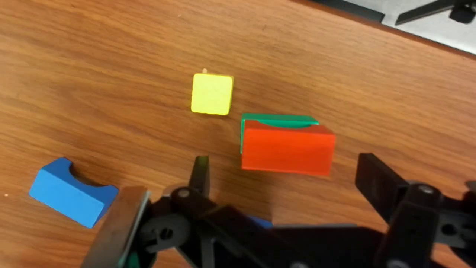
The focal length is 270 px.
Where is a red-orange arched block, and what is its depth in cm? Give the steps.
Position in the image: (281, 149)
Edge pixels: (243, 144), (333, 151)
Apparent size = √((333 - 243)² + (151 - 144)²) = 90 px
True size ≈ 5.8 cm
Depth = focal length × true size / apparent size = 270 × 5.8 / 90 = 17.4 cm
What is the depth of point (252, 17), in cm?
22.2
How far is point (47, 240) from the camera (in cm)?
27.2
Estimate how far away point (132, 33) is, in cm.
22.7
